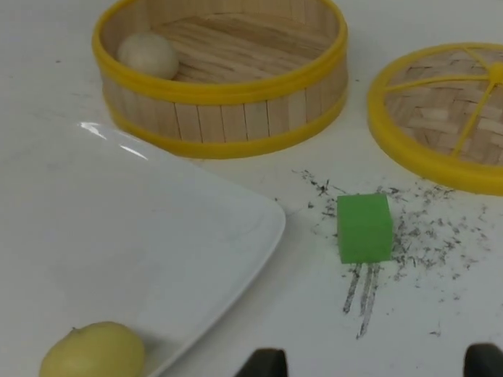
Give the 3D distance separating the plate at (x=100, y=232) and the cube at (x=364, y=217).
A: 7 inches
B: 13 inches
A
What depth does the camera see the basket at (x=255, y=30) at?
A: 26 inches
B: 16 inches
A
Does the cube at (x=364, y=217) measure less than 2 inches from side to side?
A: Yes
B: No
A
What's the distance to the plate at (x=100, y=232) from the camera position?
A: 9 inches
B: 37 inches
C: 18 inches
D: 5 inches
C
